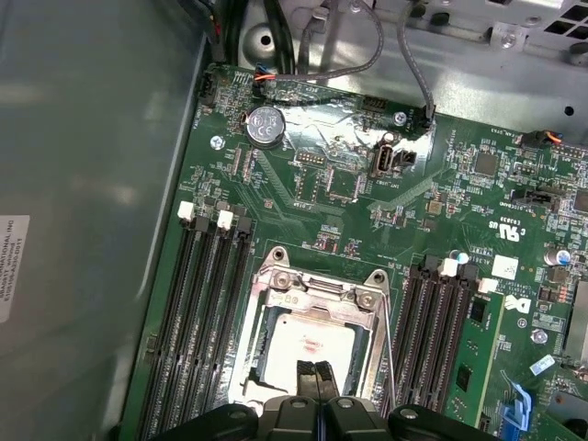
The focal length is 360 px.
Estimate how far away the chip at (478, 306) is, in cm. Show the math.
Real size: about 1.1 cm
Edges: (476, 321), (480, 298)
Size in the image = sqrt((480 - 476)^2 + (321 - 298)^2) = 23 px
Distance = focal length * real size / size in the image = 360 * 1.1 / 23 = 17.2 cm
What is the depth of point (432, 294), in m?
0.193
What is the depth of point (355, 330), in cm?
19.1
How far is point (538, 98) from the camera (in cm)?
21.3
